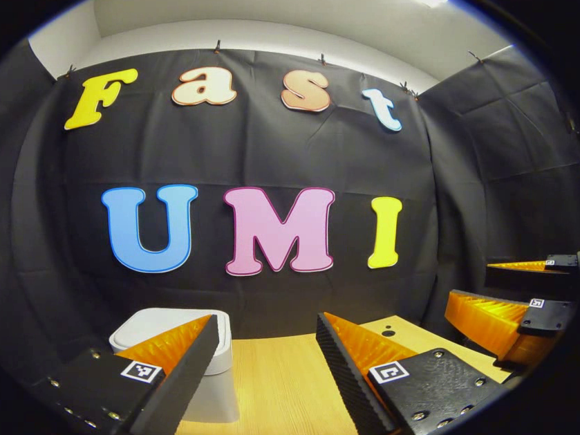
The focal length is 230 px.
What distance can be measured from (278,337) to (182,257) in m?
0.488

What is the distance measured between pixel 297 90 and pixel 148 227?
30.79 inches

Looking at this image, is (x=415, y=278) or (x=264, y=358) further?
(x=415, y=278)

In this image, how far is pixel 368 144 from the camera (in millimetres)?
788

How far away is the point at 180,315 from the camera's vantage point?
37.2 centimetres

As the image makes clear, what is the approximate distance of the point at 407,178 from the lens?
2.691ft

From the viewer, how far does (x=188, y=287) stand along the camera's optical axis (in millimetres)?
630

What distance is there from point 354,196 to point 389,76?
85.9cm

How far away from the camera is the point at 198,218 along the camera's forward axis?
0.642m

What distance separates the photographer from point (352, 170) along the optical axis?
2.518 feet

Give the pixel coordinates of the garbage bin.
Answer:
(212, 397)

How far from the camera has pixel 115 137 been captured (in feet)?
1.823

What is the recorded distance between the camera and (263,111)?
2.293 ft

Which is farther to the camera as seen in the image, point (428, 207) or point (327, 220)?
point (428, 207)

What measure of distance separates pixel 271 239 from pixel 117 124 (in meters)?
0.751

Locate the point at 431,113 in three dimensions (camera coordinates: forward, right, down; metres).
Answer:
(0.820, 0.718, -0.584)

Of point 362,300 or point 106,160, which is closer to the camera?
point 106,160

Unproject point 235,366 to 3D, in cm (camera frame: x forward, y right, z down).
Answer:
(52.9, -15.7, 52.8)
